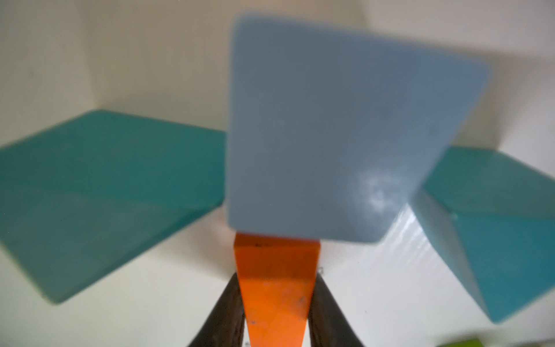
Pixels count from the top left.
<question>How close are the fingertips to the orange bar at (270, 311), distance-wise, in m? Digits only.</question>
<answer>0.015</answer>
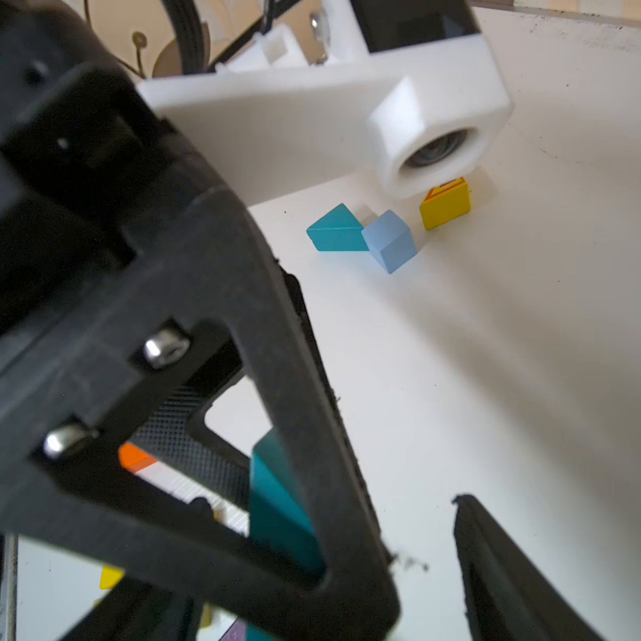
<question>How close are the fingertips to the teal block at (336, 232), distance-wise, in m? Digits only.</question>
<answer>0.244</answer>
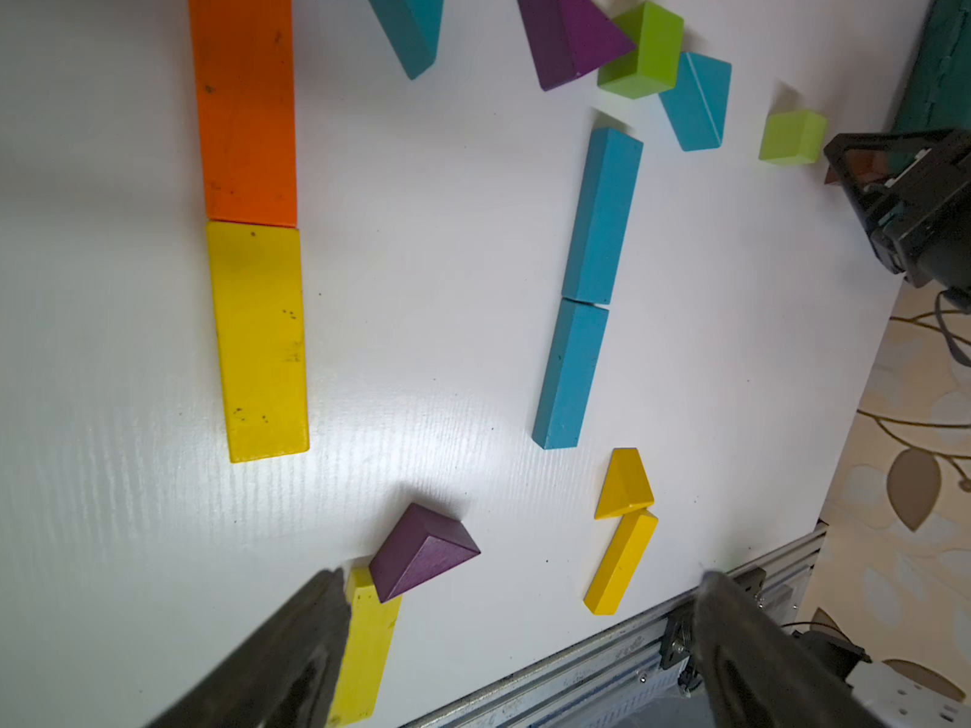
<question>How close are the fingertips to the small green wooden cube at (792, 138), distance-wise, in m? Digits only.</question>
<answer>0.348</answer>
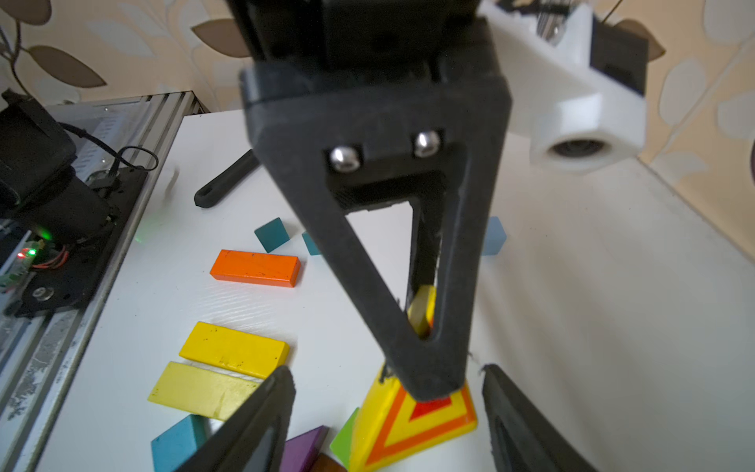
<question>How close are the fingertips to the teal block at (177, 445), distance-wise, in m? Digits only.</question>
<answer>0.213</answer>
